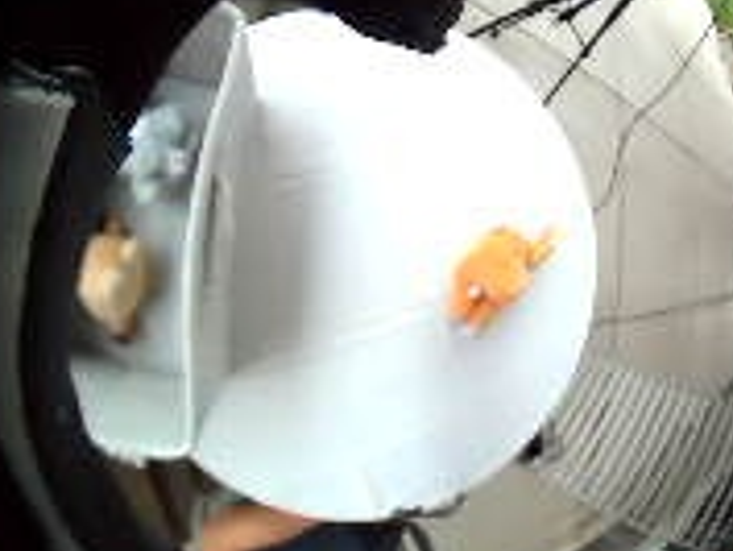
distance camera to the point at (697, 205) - 172.2 centimetres
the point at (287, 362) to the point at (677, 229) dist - 287.6 centimetres
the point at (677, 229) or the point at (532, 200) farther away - the point at (677, 229)
